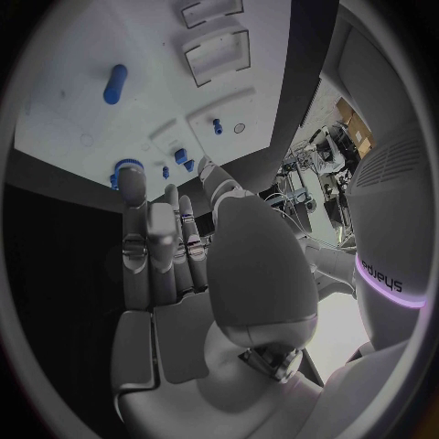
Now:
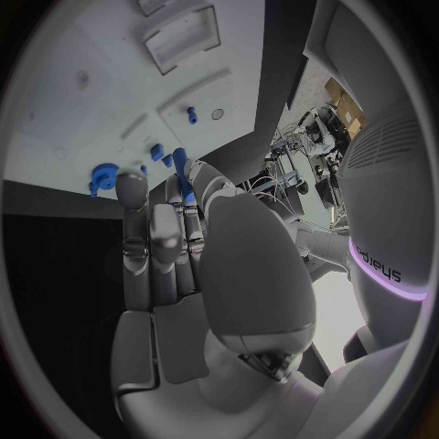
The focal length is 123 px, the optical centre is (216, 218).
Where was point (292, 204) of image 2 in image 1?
[301, 220]
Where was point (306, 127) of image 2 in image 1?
[317, 145]
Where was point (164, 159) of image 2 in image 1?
[186, 164]
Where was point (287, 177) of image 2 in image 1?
[296, 194]
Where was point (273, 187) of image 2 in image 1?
[282, 203]
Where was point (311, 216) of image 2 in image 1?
[319, 234]
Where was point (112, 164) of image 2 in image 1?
[137, 160]
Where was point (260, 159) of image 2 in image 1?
[272, 173]
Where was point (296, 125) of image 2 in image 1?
[307, 142]
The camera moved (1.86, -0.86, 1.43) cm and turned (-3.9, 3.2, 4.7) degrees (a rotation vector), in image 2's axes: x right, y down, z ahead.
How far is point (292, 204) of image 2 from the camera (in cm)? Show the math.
Same point in image 1: (301, 220)
Lens distortion: too large to triangulate
Depth by eye: about 135.9 cm
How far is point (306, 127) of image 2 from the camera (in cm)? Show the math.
Same point in image 1: (317, 145)
Lens distortion: too large to triangulate
Depth by eye: about 189.0 cm
